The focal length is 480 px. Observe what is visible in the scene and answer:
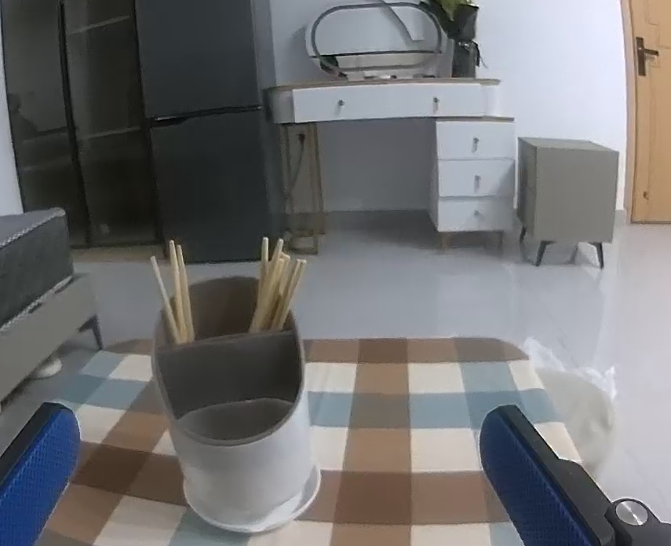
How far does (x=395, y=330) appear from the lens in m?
1.416

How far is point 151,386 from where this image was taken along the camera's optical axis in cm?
54.6

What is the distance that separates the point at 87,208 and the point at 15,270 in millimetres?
1228

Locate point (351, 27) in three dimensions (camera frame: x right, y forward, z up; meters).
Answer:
(0.102, 2.104, 1.164)

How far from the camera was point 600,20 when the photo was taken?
2025mm

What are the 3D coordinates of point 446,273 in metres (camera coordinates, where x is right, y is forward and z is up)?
(0.428, 1.840, -0.001)

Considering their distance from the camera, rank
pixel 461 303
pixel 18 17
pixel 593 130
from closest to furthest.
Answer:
1. pixel 461 303
2. pixel 18 17
3. pixel 593 130

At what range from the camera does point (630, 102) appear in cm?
216.5

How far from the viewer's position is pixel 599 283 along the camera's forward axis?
1646 millimetres

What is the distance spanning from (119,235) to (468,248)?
5.278 ft

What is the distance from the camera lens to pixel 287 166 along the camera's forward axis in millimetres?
2292

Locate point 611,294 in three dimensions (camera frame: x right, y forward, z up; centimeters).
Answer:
(100.8, 155.5, -8.1)

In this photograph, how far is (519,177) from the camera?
2.014 meters

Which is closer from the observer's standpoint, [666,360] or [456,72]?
[666,360]

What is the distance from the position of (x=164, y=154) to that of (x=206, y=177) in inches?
8.03

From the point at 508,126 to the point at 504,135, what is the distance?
41mm

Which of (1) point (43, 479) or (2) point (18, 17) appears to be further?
(2) point (18, 17)

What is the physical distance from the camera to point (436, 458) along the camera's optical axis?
0.421 m

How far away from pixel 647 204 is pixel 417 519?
271.6 centimetres

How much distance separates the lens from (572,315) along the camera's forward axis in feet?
4.701

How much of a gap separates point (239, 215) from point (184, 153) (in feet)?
1.133

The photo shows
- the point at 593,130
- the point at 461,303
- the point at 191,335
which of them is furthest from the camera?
the point at 593,130

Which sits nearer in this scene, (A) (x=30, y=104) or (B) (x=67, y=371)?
(B) (x=67, y=371)
